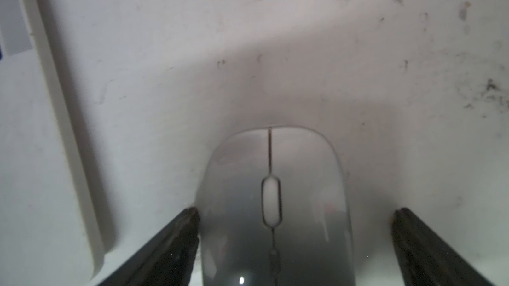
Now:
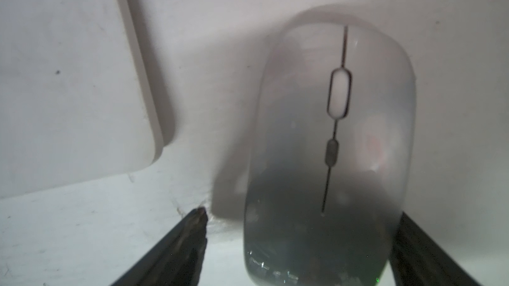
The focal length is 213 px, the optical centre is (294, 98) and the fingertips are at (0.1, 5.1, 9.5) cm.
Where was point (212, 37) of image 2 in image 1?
[156, 144]
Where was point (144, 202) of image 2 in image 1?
out of view
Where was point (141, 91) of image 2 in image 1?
[79, 208]
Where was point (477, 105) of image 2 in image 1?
[405, 195]
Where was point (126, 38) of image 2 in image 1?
[65, 157]
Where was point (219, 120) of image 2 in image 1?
[164, 222]
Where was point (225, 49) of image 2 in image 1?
[168, 155]
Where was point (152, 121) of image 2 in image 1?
[91, 237]
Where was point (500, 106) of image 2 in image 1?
[425, 194]
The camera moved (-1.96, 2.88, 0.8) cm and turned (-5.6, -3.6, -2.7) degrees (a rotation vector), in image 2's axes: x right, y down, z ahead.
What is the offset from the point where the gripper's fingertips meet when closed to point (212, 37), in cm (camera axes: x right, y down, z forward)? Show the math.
Match in image 1: (156, 144)
Lens distortion: small, but non-square pixels can throw off triangulation
Depth ≈ 8.5 cm
Right of the camera = (x - centre x) * depth / focal length = (212 - 294) * 8.5 / 213 = -3.3 cm
Down from the camera = (y - centre y) * depth / focal length = (37 - 98) * 8.5 / 213 = -2.4 cm
From the fingertips = (right, down, depth) - fingertips = (-3.3, -2.4, 8.5) - (0.1, 5.1, 9.5) = (-3.4, -7.5, -1.0) cm
Between the fingers? no
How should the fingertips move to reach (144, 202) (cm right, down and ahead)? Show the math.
Match in image 1: out of view, so can't triangulate
Depth ≈ 9.8 cm
Right of the camera ≈ -6.9 cm
Down from the camera ≈ 4.5 cm
From the fingertips = (right, down, depth) - fingertips = (-6.9, 4.5, 9.8) - (0.1, 5.1, 9.5) = (-7.0, -0.6, 0.3) cm
Between the fingers? no
